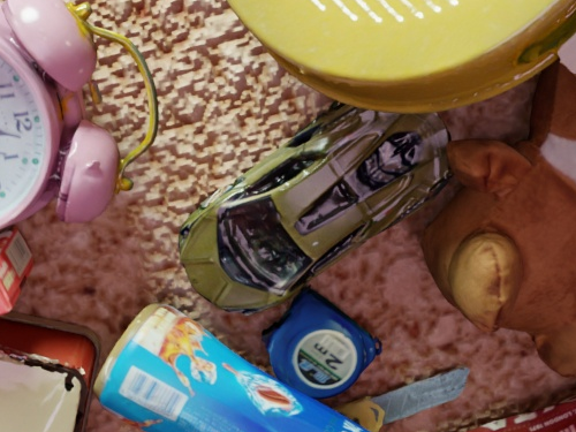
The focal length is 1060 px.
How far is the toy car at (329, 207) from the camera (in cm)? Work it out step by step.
Endpoints: (192, 287), (437, 114)
Actual span ~ 15.6 cm
Apparent span = sqrt((437 - 192)**2 + (287 - 114)**2) = 300 px
Depth = focal length * actual span / apparent span = 1060 * 15.6 / 300 = 55.1 cm
